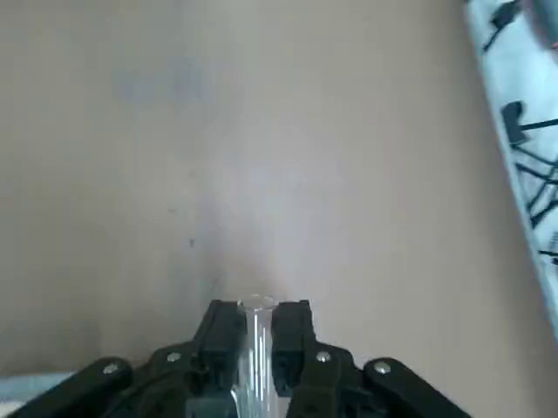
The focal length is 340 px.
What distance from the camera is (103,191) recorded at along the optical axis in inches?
11.68

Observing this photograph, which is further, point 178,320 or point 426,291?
point 426,291

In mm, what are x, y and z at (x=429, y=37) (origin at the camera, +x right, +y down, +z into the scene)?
(156, -184, 352)

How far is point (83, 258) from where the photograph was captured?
0.29 meters

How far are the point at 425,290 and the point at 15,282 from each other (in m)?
0.36

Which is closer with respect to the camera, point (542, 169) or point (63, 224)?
point (63, 224)

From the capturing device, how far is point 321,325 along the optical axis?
0.30 meters

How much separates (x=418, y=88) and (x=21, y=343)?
427 millimetres

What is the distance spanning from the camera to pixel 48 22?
0.32m

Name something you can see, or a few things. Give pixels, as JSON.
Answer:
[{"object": "clear tube", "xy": [257, 349]}]

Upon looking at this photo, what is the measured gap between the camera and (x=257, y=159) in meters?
0.31

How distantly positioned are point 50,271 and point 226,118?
0.20 m

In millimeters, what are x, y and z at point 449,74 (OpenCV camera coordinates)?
(174, -144, 348)

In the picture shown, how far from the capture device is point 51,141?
299mm

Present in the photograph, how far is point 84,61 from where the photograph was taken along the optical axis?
1.025 feet

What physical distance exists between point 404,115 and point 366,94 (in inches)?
1.72

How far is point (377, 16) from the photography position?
0.35m
